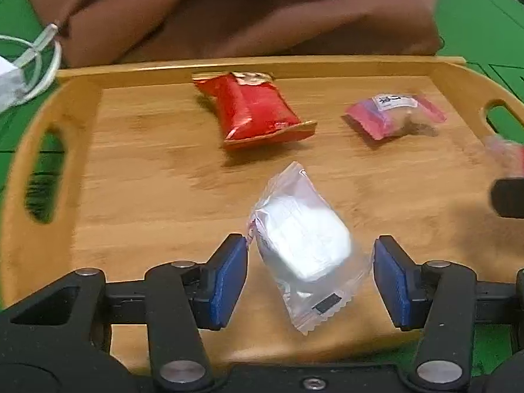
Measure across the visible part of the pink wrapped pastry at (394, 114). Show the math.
Real size ≈ 3.2 cm
Endpoints: (389, 94), (400, 136)
Apparent size = √((400 - 389)² + (136 - 94)²) = 43 px
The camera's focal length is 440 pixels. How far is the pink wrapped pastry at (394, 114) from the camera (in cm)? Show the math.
Depth = focal length × real size / apparent size = 440 × 3.2 / 43 = 32.7 cm
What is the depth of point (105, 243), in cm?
21.7
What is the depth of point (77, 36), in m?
0.317
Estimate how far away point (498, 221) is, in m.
0.266
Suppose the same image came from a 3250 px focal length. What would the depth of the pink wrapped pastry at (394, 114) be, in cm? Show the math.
Depth = focal length × real size / apparent size = 3250 × 3.2 / 43 = 241.9 cm
